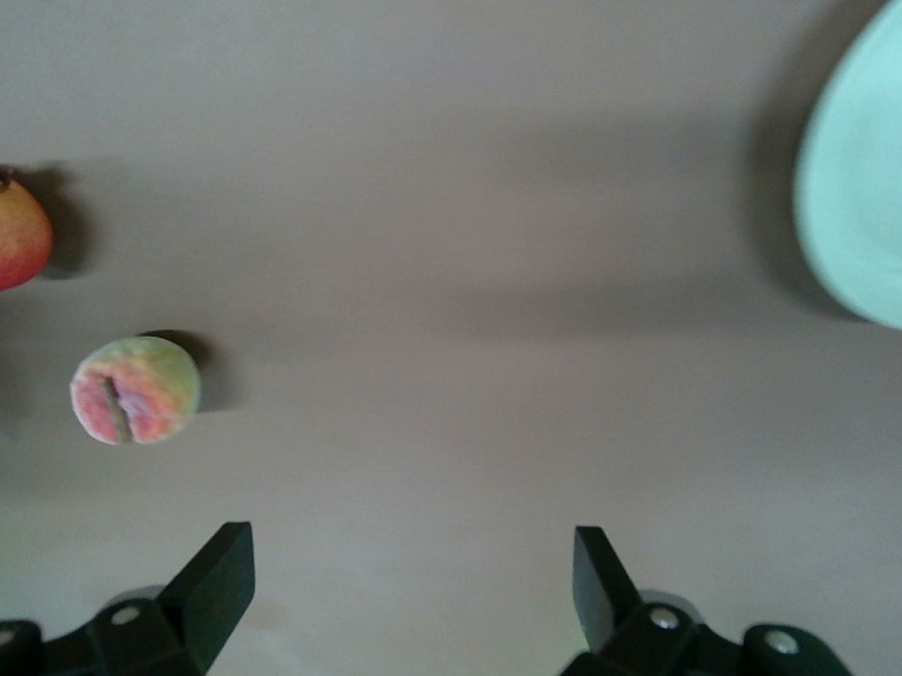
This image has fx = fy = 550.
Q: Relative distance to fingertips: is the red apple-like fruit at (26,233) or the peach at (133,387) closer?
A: Nearer: the peach
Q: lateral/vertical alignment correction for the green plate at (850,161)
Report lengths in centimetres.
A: You'd go 24.0 cm to the right and 14.5 cm up.
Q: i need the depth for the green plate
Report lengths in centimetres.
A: It's 31.0 cm away.
